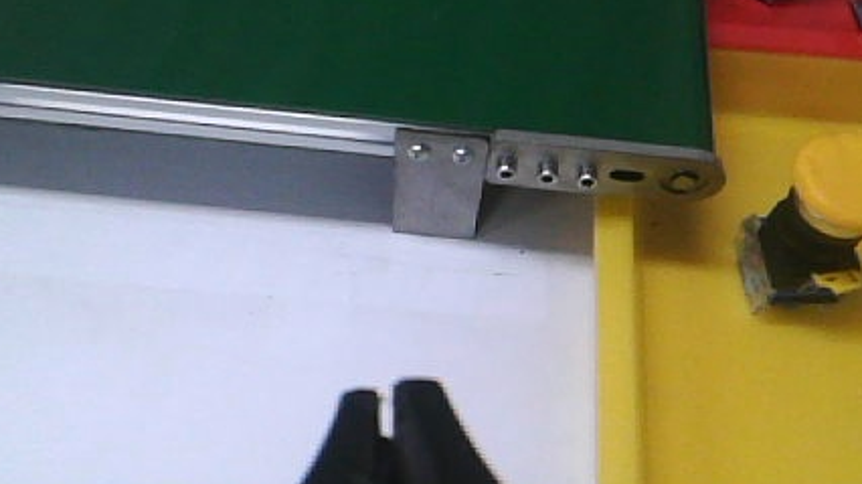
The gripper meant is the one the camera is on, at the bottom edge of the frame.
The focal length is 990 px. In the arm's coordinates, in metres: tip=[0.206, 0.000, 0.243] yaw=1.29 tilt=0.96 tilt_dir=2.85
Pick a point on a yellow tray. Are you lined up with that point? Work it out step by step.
Yellow tray: pixel (818, 468)
Where the gripper would land if it went straight down: below the picture
Gap right in the picture ~ 0.149 m
Gap up in the picture ~ 0.078 m
Picture right, in the arm's axes = (cos(yaw), sin(yaw)) = (cos(1.29), sin(1.29)) = (0.277, 0.961)
Picture up, in the arm's axes = (-sin(yaw), cos(yaw)) = (-0.961, 0.277)
Move = gap right * picture right + gap up * picture up = 0.149 * (0.277, 0.961) + 0.078 * (-0.961, 0.277) = (-0.034, 0.165) m
Target = tip + move = (0.206, 0.000) + (-0.034, 0.165) = (0.172, 0.165) m
Distance to move = sqrt((-0.034)**2 + 0.165**2) = 0.168 m
Lined up (within 0.02 m)? 0.168 >= 0.02, so no
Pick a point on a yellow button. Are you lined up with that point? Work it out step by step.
Yellow button: pixel (854, 185)
Where the gripper would land if it went straight down: below the picture
Gap right in the picture ~ 0.150 m
Gap up in the picture ~ 0.144 m
Picture right, in the arm's axes = (cos(yaw), sin(yaw)) = (cos(1.29), sin(1.29)) = (0.277, 0.961)
Picture up, in the arm's axes = (-sin(yaw), cos(yaw)) = (-0.961, 0.277)
Move = gap right * picture right + gap up * picture up = 0.150 * (0.277, 0.961) + 0.144 * (-0.961, 0.277) = (-0.097, 0.184) m
Target = tip + move = (0.206, 0.000) + (-0.097, 0.184) = (0.109, 0.184) m
Distance to move = sqrt((-0.097)**2 + 0.184**2) = 0.208 m
Lined up (within 0.02 m)? 0.208 >= 0.02, so no
